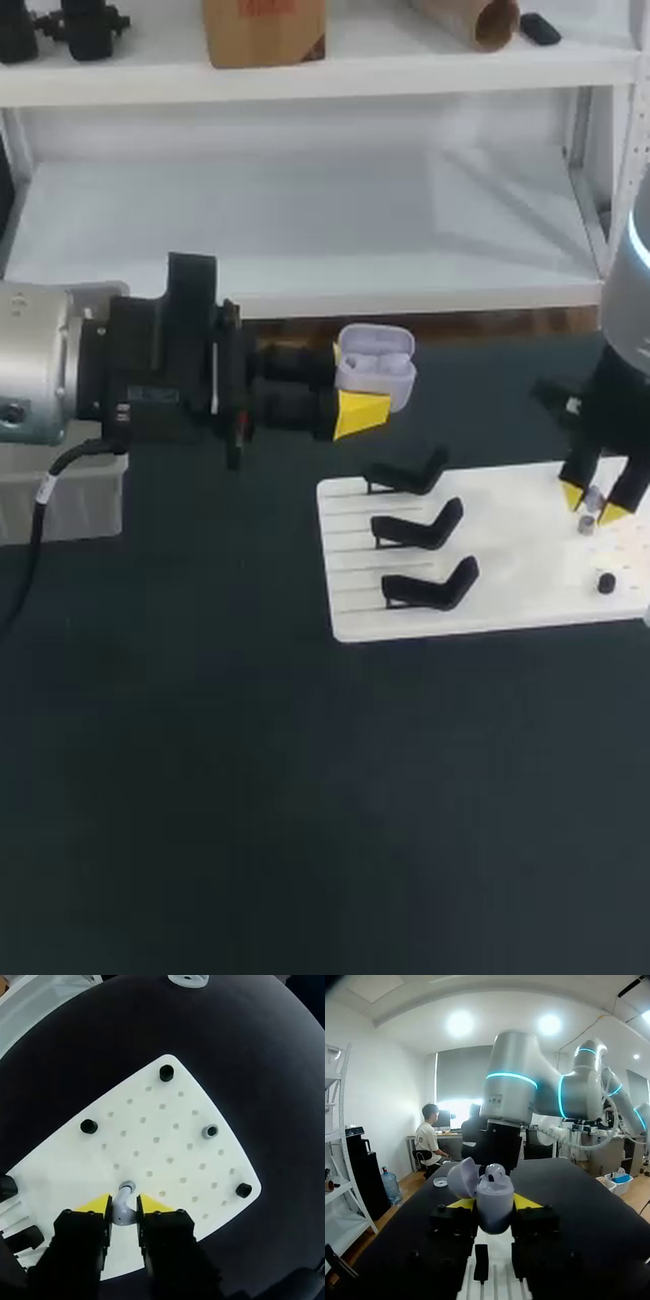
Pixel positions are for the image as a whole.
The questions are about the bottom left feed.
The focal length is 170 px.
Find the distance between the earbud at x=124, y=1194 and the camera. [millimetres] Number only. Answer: 105
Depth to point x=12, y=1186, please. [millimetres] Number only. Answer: 122
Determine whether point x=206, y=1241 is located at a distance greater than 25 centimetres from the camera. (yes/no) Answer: no
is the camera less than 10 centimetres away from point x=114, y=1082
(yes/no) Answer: no
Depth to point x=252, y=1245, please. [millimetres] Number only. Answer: 141
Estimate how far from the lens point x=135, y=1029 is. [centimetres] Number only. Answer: 15.8
